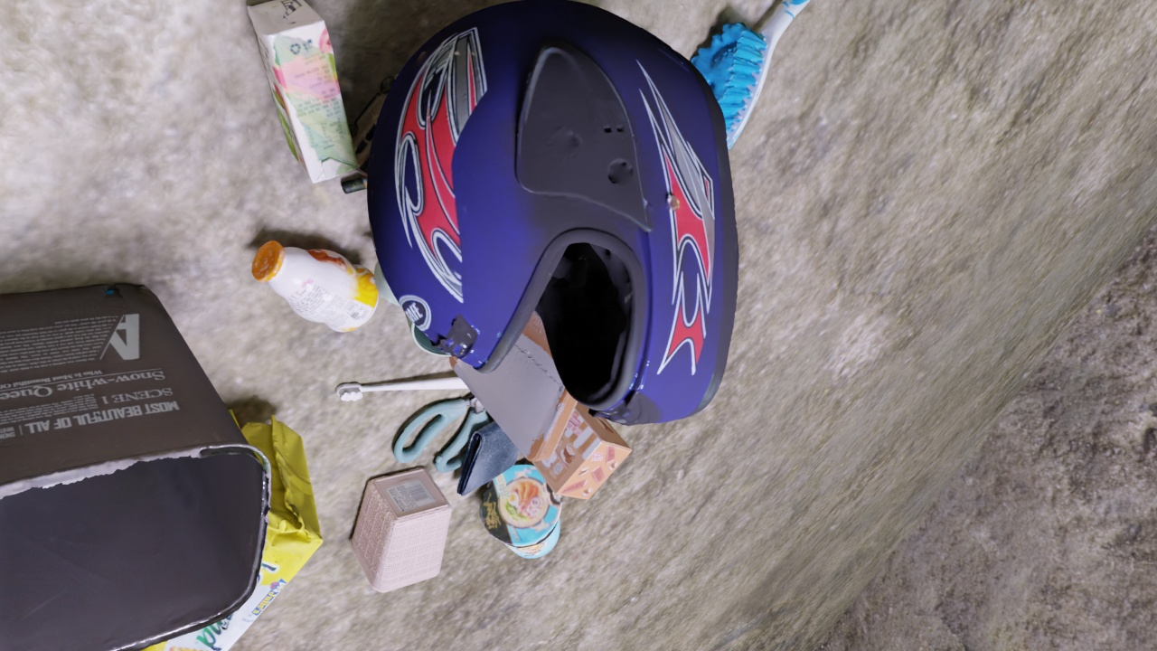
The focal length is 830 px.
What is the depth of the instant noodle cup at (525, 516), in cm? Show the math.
Edges: (522, 463), (522, 557)
Actual size across the view ≈ 12.9 cm
Apparent size = 557 − 463 = 94 px
Depth = focal length × actual size / apparent size = 830 × 12.9 / 94 = 113.9 cm
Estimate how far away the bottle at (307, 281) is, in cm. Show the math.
Edges: (256, 253), (374, 312)
Actual size across the view ≈ 11.3 cm
Apparent size = √((374 − 256)² + (312 − 253)²) = 132 px
Depth = focal length × actual size / apparent size = 830 × 11.3 / 132 = 71.1 cm
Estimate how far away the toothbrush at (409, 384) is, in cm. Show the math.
Edges: (336, 393), (462, 380)
Actual size across the view ≈ 13.6 cm
Apparent size = √((462 − 336)² + (393 − 380)²) = 127 px
Depth = focal length × actual size / apparent size = 830 × 13.6 / 127 = 88.9 cm
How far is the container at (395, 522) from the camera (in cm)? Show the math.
Edges: (401, 470), (401, 587)
Actual size across the view ≈ 14.0 cm
Apparent size = 587 − 470 = 117 px
Depth = focal length × actual size / apparent size = 830 × 14.0 / 117 = 99.3 cm
